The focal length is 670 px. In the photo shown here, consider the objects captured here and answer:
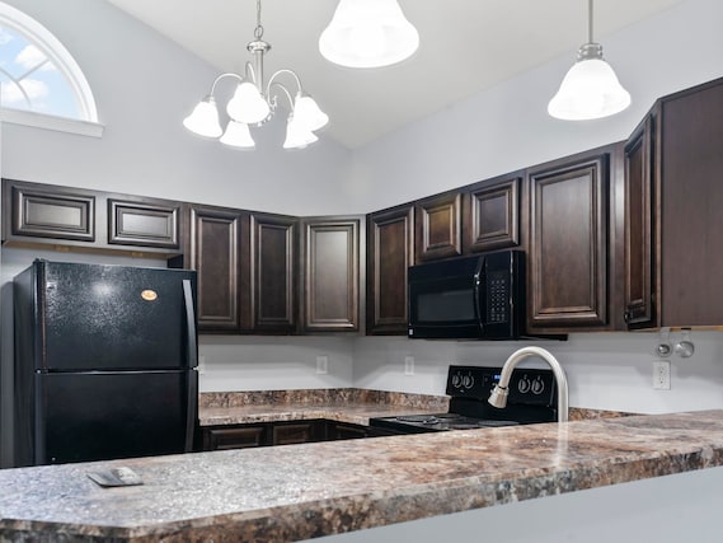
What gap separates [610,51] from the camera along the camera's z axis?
2.96 metres

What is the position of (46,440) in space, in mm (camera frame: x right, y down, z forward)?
(-1329, 712, 2801)

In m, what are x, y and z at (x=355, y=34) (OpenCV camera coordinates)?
(-0.02, -0.56, 1.58)

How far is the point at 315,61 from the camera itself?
374cm

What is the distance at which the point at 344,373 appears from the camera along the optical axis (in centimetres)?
448

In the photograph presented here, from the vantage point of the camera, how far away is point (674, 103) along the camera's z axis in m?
2.09

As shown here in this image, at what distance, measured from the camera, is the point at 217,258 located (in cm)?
366

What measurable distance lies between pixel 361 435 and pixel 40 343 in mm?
1606

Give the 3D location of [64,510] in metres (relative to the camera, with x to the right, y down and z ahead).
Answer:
(-0.33, 0.26, 0.73)

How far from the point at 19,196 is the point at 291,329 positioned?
1.60m

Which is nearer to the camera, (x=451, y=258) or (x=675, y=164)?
(x=675, y=164)

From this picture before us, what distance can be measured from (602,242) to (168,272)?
1941 mm

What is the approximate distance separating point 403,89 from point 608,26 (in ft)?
3.93

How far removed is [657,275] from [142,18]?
10.1ft

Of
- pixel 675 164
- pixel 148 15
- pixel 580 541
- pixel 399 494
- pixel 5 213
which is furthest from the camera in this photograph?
pixel 148 15

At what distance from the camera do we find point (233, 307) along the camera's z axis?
3.70m

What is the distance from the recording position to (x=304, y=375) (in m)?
4.32

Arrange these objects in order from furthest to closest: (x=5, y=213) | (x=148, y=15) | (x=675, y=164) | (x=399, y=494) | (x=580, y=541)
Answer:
(x=148, y=15) → (x=5, y=213) → (x=675, y=164) → (x=580, y=541) → (x=399, y=494)

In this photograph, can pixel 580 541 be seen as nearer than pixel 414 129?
Yes

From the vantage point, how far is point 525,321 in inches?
117

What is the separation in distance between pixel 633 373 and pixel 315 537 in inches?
93.4

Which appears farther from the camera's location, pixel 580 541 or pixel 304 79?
pixel 304 79

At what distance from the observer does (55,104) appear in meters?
3.60
